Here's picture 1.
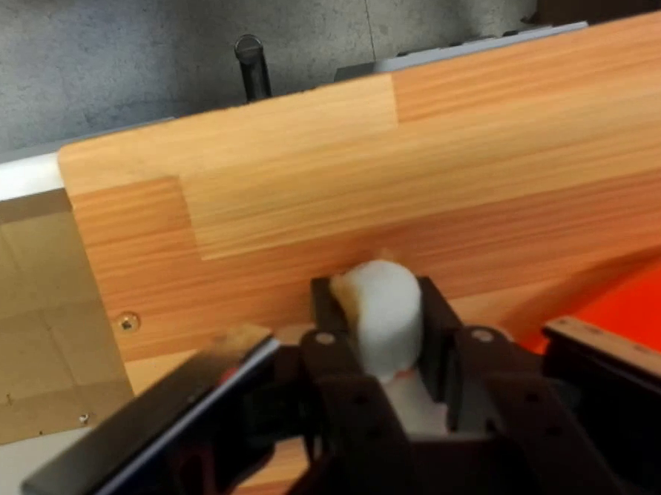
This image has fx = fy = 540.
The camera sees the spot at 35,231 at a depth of 251mm.
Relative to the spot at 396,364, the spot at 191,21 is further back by 505mm.
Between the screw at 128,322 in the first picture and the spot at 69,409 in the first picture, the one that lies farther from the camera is the spot at 69,409 in the first picture.
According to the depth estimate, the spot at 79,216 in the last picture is 166mm from the camera.
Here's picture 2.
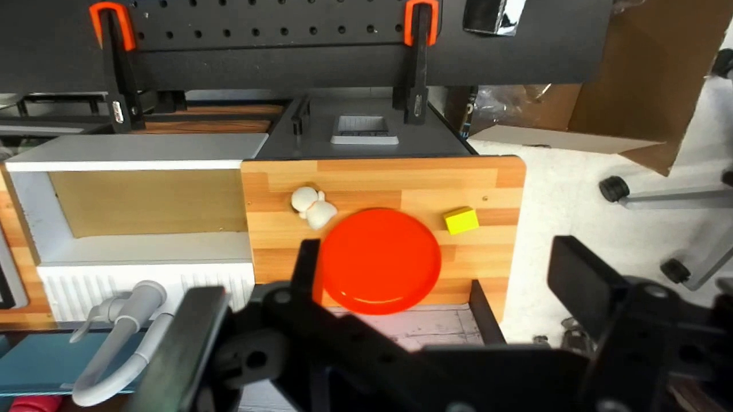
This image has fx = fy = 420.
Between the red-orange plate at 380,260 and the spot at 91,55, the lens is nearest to the spot at 91,55.
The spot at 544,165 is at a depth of 1182mm.
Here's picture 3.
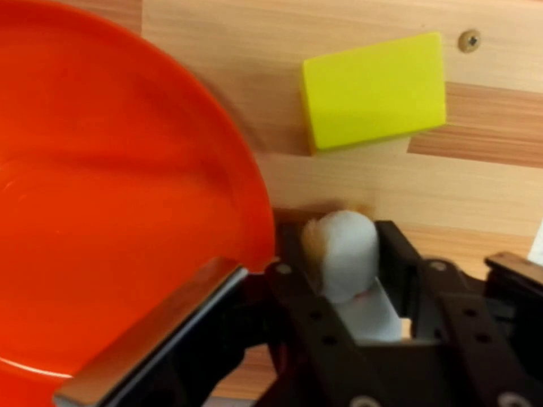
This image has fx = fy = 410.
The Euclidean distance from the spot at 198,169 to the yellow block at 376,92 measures 77mm.
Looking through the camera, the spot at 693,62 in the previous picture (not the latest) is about 768mm away.
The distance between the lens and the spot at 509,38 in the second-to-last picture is 383mm.
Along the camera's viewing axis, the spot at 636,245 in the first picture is 179mm out.
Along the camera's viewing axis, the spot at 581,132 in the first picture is 166mm out.
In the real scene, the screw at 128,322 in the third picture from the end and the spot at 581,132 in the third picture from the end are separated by 152mm, point to point.
